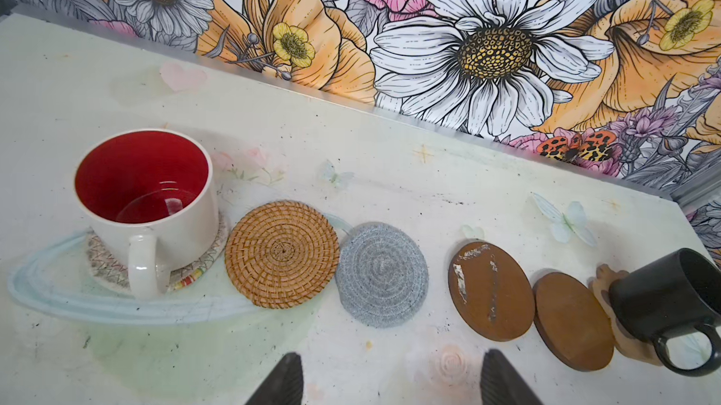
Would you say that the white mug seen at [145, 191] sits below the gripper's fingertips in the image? no
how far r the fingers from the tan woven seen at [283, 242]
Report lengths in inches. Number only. 10.2
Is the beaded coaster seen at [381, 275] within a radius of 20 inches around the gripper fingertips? yes
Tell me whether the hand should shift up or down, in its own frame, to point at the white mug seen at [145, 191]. down
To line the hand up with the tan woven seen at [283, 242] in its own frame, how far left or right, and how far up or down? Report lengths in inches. left: 4.3 and down: 4.1
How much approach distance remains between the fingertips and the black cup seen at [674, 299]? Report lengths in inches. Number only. 8.2
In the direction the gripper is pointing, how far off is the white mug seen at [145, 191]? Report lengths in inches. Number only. 7.9
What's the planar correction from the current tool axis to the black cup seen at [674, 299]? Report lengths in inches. right: 12.8 and down: 7.1
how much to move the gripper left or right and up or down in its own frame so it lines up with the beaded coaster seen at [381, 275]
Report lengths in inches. left: 0.4 and down: 5.6
